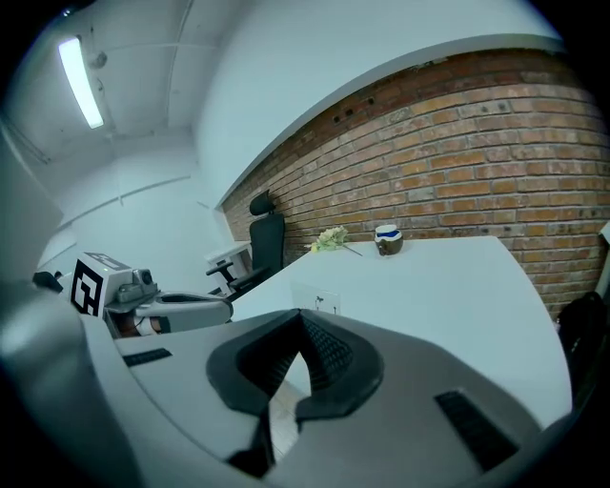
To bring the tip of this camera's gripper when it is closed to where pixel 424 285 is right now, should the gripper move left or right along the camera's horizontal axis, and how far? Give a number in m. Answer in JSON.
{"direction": "right", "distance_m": 0.289}

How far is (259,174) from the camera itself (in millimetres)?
1214

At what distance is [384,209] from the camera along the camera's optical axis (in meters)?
0.63

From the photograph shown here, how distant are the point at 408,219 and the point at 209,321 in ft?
2.46

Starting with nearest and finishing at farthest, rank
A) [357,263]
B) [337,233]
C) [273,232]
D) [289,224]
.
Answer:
[357,263] < [337,233] < [273,232] < [289,224]

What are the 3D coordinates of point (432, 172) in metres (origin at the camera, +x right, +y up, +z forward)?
(0.514, 0.274, 0.434)

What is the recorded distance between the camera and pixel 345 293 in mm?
363

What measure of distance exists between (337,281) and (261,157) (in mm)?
1022

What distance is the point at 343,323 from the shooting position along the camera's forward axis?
3.35 inches

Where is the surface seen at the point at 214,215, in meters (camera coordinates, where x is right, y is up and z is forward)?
(-1.594, 0.451, 2.317)

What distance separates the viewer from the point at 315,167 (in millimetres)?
813

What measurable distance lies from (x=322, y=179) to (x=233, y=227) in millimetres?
1914

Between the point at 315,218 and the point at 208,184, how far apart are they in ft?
6.79

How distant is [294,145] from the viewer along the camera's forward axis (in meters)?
0.84

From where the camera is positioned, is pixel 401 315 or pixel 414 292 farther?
pixel 414 292

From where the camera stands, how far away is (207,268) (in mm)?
2190

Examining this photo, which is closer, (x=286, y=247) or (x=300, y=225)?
(x=300, y=225)

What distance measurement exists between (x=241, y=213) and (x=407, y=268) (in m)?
1.89

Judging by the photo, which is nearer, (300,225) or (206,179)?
(300,225)

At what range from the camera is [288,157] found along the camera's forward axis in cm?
91.9

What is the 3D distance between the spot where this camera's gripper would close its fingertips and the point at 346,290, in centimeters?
30.3

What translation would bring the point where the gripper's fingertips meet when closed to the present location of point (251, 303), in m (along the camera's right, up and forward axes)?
(-0.169, -0.155, 0.335)

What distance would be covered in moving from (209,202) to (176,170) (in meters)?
0.84

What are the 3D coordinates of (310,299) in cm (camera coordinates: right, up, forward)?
(0.8, -8.0, 18.9)

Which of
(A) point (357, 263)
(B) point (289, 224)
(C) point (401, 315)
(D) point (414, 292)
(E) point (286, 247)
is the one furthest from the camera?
(E) point (286, 247)

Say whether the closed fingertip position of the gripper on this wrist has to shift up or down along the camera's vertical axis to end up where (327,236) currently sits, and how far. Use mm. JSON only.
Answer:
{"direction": "up", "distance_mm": 74}

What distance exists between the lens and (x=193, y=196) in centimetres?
207.0
